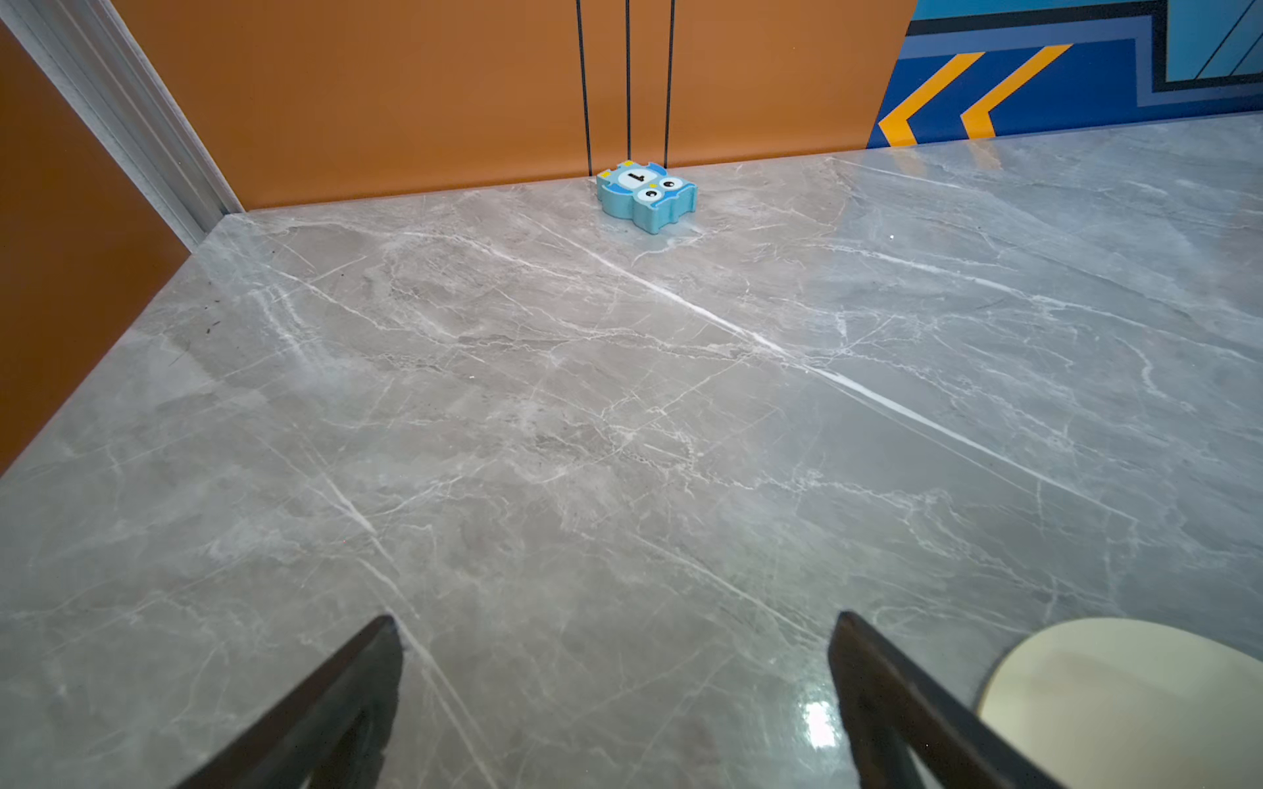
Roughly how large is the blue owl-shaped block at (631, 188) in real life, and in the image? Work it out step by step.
Actual size ~ 7.5 cm
Endpoints: (598, 173), (685, 213)
Size in pixels = sqrt((685 - 598)**2 + (213 - 173)**2) = 96 px
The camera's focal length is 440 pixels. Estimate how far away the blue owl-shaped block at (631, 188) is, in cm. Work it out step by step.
Depth = focal length * actual size / size in pixels = 440 * 7.5 / 96 = 34.4 cm
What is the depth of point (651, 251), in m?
0.304
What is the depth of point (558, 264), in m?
0.297
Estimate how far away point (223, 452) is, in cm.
20.7
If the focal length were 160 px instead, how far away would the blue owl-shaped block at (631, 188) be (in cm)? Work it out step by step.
Depth = focal length * actual size / size in pixels = 160 * 7.5 / 96 = 12.5 cm
